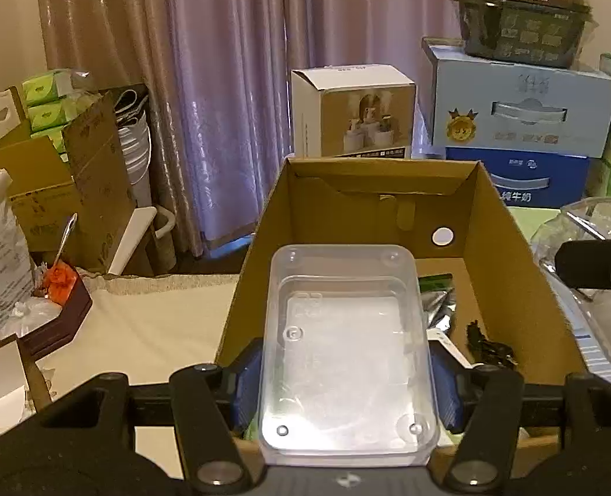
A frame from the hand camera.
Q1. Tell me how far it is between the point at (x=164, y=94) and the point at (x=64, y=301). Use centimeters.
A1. Straight line: 93.2 cm.

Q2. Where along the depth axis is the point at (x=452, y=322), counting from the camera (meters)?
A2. That's 0.400 m.

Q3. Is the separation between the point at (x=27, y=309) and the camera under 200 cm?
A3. yes

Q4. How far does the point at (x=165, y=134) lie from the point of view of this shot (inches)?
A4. Depth: 61.1 in.

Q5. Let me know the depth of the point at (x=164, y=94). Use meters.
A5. Looks like 1.464 m.

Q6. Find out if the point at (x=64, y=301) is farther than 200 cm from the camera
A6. no

